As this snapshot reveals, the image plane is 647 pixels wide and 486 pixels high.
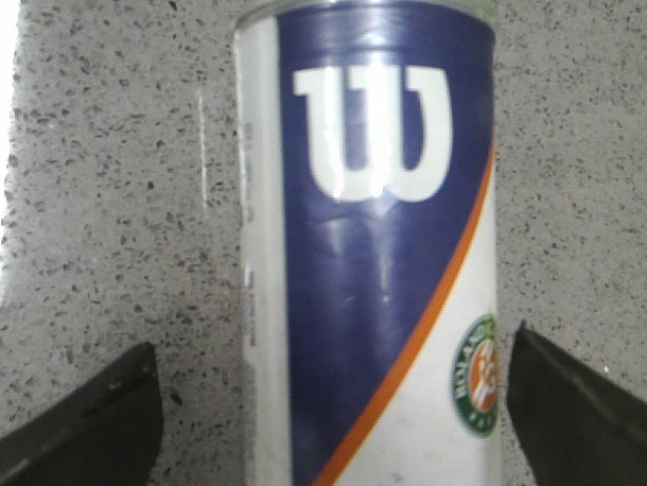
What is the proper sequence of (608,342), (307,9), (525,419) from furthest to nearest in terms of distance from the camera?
(608,342) → (525,419) → (307,9)

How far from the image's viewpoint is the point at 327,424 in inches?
3.61

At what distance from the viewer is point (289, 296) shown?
92 mm

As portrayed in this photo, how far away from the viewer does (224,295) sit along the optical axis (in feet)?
0.573

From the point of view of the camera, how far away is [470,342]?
0.308 feet

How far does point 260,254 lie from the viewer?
3.77 inches

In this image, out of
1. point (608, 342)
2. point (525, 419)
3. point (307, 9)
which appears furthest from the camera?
point (608, 342)

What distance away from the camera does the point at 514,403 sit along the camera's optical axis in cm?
11.4

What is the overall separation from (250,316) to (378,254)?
0.029 m

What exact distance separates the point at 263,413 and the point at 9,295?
95 mm

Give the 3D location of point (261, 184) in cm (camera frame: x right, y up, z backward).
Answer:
(-1.1, 1.1, -9.4)

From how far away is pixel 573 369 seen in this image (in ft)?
0.310

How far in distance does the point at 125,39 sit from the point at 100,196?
49 mm

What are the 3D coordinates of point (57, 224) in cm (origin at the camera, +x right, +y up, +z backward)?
(-7.8, 0.5, -15.5)

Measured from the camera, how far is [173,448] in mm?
170

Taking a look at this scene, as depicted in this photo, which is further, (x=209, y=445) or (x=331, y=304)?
(x=209, y=445)

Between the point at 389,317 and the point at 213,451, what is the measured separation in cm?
11.4

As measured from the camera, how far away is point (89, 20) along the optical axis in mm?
156

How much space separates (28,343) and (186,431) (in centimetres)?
5.5

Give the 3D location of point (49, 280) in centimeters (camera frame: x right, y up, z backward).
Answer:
(-8.0, -1.1, -15.5)

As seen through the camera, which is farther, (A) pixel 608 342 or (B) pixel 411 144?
(A) pixel 608 342

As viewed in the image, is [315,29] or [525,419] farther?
[525,419]

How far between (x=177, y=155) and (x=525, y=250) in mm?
148
